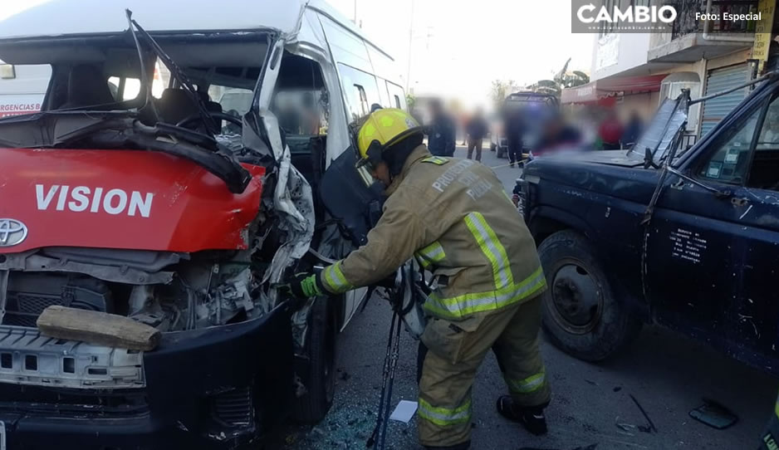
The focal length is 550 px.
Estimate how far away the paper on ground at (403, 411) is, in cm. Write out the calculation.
Endpoints: (389, 419), (417, 402)
Real size ≈ 19.4 cm
Apparent size = √((417 − 389)² + (419 − 402)²) = 33 px
Distance from the camera = focal length × real size / apparent size = 550 × 19.4 / 33 = 323.3 cm
